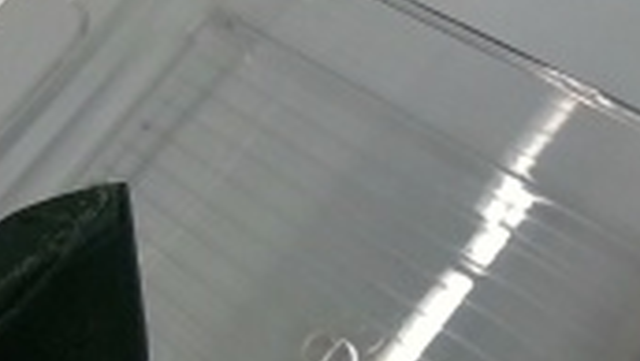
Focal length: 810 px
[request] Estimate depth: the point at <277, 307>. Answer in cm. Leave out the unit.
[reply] 26.1
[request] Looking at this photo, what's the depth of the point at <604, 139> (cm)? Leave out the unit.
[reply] 24.2
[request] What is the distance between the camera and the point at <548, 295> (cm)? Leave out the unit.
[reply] 22.8
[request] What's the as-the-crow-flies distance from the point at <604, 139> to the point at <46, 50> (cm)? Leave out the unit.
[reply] 22.7
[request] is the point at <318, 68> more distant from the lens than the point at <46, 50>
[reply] no
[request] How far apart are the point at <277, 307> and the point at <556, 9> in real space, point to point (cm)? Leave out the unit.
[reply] 13.6
